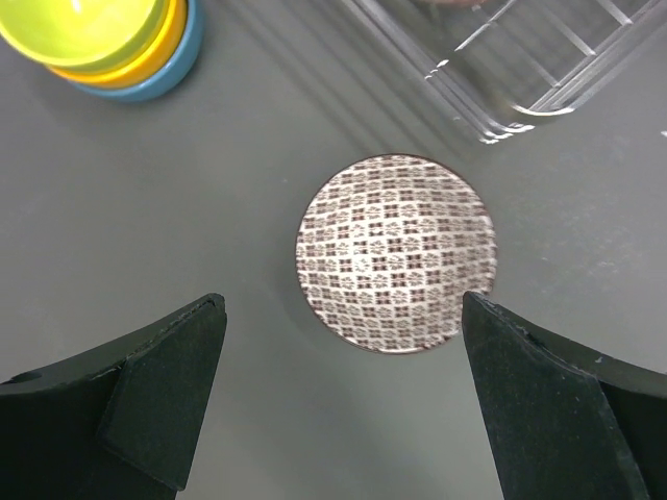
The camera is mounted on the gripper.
[INFO] farther item, the surface at (158, 393) vs the surface at (607, 298): The surface at (607, 298).
[INFO] range to the surface at (395, 335): 23 centimeters.
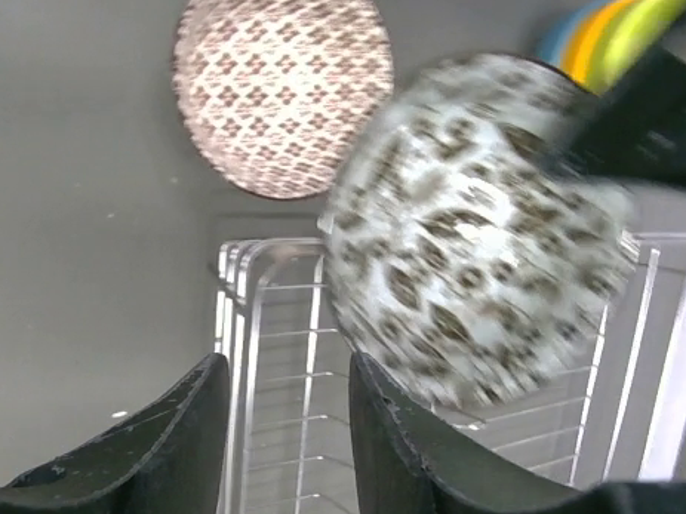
[INFO] farther item, the surface at (425, 177) vs the surface at (113, 317): The surface at (113, 317).
[INFO] range to the surface at (399, 174): 23 centimeters.
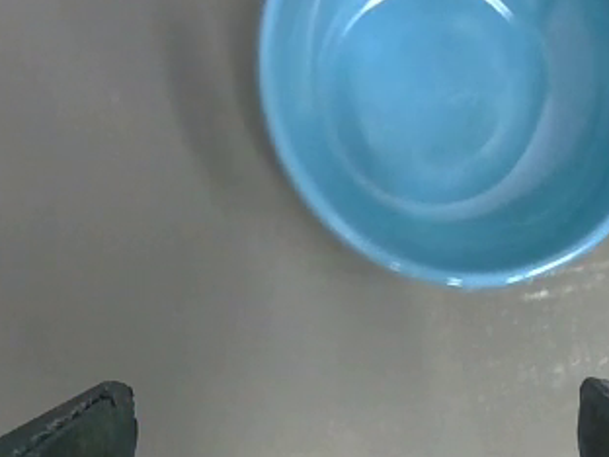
[INFO] farther item, the surface at (114, 418) vs the surface at (393, 137): The surface at (393, 137).
[INFO] range to the surface at (94, 79): 23 centimeters.
